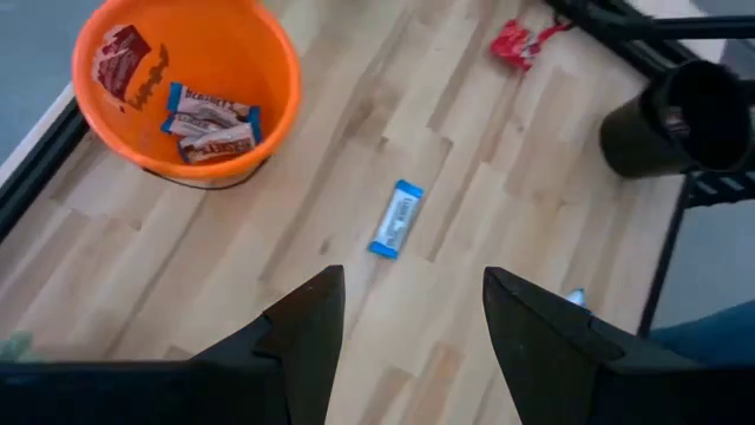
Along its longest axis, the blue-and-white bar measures 98 mm.
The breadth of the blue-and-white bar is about 37 mm.
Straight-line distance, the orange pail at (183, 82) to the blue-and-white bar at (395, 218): 274 mm.
